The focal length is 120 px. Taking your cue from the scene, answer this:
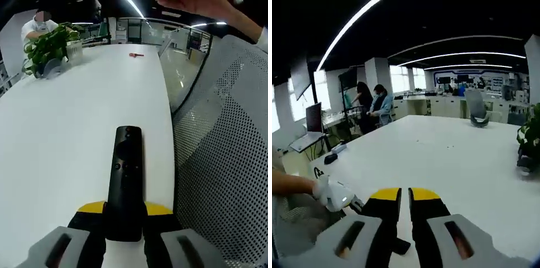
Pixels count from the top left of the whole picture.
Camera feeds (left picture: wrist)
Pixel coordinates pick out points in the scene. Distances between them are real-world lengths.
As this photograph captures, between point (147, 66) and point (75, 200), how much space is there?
499mm

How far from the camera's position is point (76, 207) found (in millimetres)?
111

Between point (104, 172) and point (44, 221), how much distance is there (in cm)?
11.6

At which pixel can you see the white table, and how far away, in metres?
(52, 145), 0.167 metres

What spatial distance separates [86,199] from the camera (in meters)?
0.12

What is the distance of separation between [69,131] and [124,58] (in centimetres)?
51.6

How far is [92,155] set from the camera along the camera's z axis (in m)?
0.16

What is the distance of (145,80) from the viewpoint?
327 mm

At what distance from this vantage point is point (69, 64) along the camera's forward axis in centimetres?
48.1

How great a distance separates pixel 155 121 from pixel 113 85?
17.0 cm

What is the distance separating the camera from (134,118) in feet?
0.70

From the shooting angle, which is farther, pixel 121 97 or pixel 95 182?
pixel 121 97

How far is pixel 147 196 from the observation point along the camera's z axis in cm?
12.5

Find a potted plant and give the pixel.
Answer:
(49, 47)

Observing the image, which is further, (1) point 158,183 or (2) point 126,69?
(2) point 126,69

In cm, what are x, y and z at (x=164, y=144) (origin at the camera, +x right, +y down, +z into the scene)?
(4.8, 1.6, 17.6)

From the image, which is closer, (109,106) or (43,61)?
(109,106)

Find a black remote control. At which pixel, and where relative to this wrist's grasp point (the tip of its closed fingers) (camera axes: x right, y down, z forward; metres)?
(125, 173), offset (0.003, -0.017, 0.003)

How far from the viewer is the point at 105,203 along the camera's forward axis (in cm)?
9.6

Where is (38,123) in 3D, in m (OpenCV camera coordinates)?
(-0.215, -0.028, 0.202)
